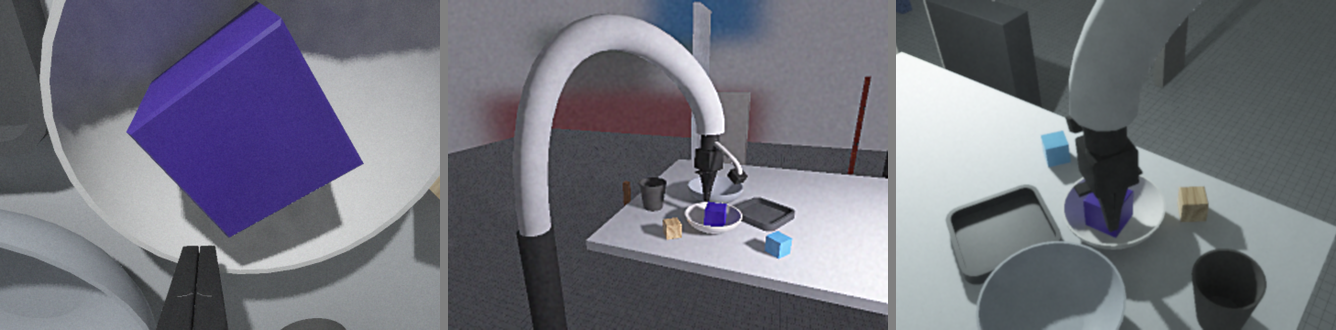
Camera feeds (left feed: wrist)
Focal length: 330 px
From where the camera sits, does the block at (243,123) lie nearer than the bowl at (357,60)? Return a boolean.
True

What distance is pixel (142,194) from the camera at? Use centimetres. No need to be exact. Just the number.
15

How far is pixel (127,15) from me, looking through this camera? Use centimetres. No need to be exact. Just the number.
12

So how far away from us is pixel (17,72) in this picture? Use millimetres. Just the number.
125

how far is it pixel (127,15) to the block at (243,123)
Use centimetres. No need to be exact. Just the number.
6

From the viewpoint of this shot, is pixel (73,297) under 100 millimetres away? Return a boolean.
False

